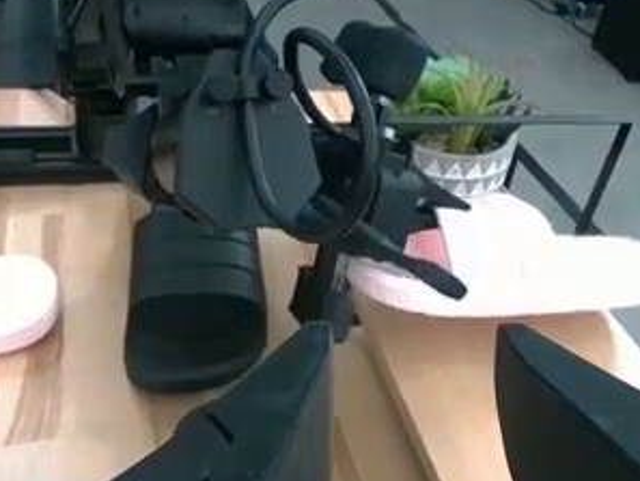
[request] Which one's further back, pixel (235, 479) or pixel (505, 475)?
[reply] Pixel (505, 475).
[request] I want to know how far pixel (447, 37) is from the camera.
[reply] 356.7 cm.
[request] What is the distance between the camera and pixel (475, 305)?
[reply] 43.5 cm.
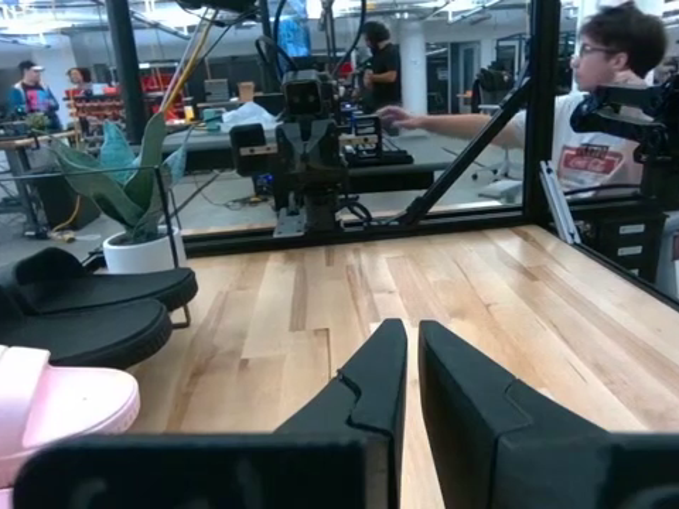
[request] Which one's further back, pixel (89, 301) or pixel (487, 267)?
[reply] Pixel (487, 267).
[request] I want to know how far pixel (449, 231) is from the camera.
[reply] 79.7 cm.
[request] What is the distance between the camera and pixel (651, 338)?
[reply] 44.4 cm.
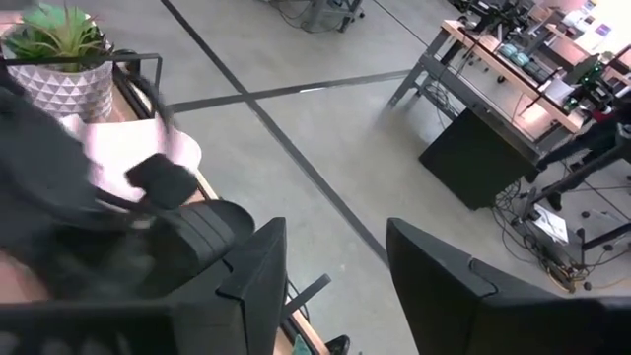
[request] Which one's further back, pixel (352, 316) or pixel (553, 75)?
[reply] Pixel (553, 75).
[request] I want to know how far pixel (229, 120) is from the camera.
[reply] 201.7 cm.
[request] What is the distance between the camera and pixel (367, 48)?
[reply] 372.9 cm.
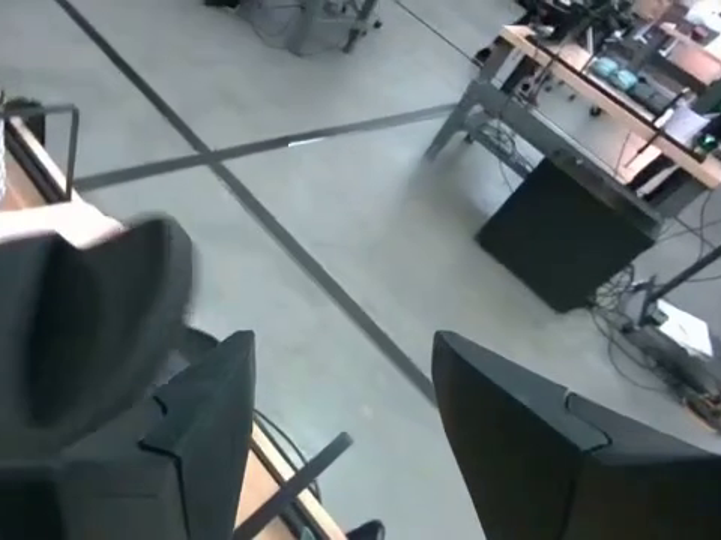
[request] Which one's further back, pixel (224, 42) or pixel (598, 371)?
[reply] Pixel (224, 42).
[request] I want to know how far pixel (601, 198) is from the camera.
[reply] 227.6 cm.
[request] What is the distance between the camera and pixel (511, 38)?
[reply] 257.9 cm.
